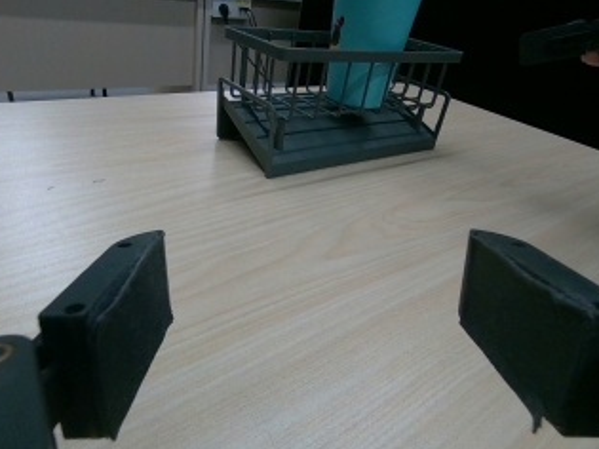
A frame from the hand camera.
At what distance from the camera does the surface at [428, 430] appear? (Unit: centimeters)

17.1 cm

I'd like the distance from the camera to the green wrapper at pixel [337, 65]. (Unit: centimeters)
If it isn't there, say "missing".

missing

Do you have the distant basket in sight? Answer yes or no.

yes

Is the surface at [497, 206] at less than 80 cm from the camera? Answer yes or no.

yes

